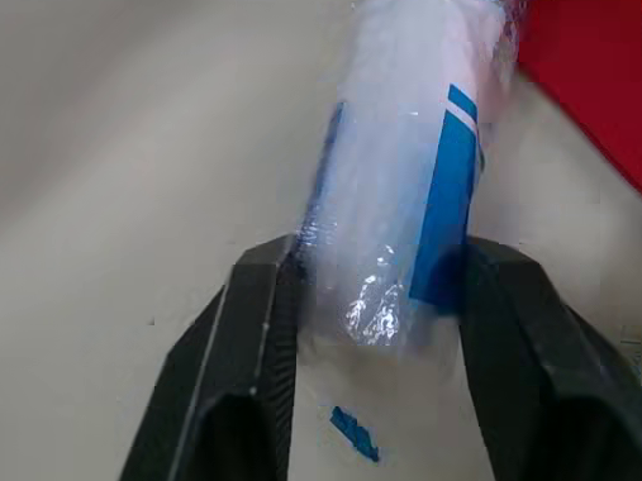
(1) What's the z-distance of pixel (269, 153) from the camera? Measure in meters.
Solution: 0.117 m.
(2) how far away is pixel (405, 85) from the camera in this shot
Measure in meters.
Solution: 0.100 m.
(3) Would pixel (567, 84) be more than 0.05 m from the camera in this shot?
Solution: Yes.
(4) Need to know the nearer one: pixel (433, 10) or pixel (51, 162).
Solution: Pixel (433, 10).
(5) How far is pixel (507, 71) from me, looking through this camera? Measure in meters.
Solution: 0.117 m.
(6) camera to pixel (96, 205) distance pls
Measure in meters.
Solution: 0.129 m.
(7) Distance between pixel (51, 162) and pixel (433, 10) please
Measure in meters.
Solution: 0.107 m.
